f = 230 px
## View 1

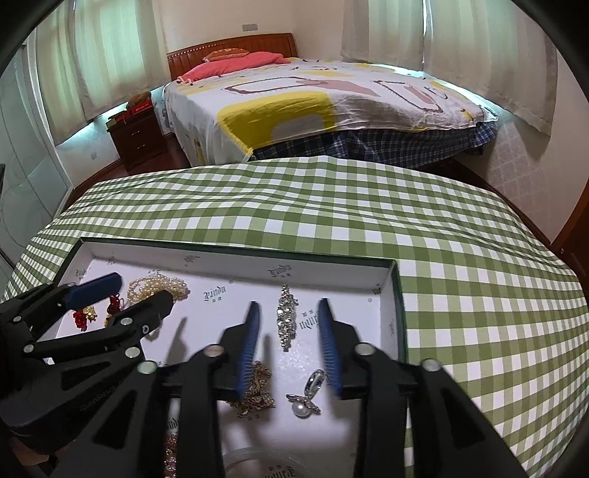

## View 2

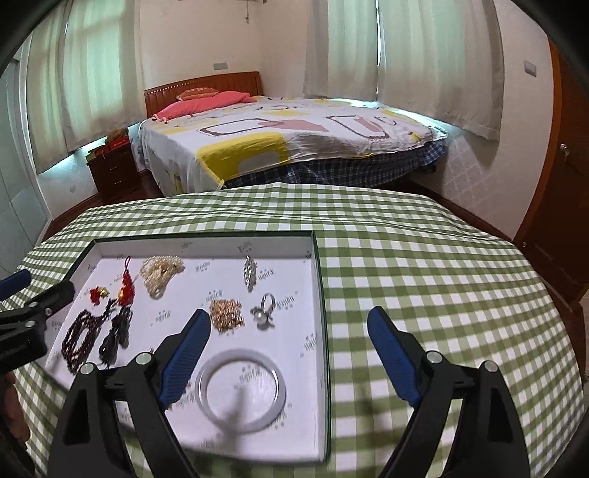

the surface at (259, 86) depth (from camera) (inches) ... 86.1
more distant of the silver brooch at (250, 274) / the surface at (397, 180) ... surface at (397, 180)
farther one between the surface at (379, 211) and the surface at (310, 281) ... surface at (379, 211)
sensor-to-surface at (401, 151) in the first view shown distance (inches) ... 21.0
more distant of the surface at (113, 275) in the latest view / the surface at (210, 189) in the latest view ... surface at (210, 189) in the latest view
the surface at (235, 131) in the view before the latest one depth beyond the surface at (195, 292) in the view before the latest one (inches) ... 5.8
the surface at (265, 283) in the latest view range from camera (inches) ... 9.0
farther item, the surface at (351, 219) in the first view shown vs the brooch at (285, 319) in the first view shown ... surface at (351, 219) in the first view shown
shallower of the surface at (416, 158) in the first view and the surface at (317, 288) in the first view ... surface at (317, 288) in the first view
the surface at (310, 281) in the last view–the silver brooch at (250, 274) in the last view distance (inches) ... 2.5
